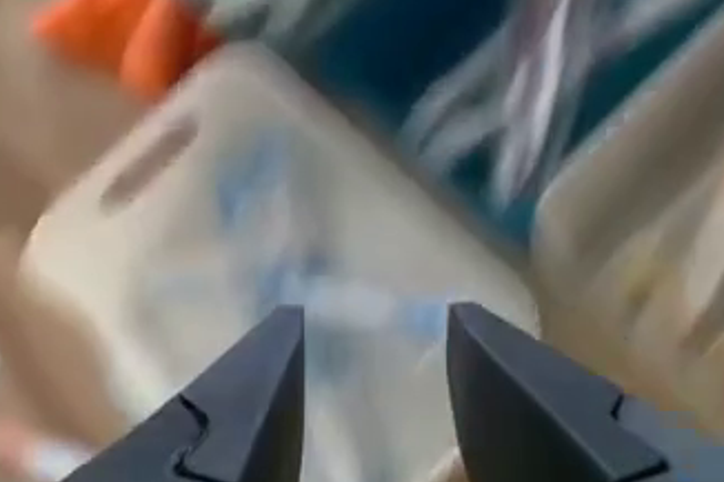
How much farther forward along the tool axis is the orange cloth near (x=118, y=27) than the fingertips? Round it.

14 inches.

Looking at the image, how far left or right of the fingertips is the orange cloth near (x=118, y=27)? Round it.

5 inches to the left.

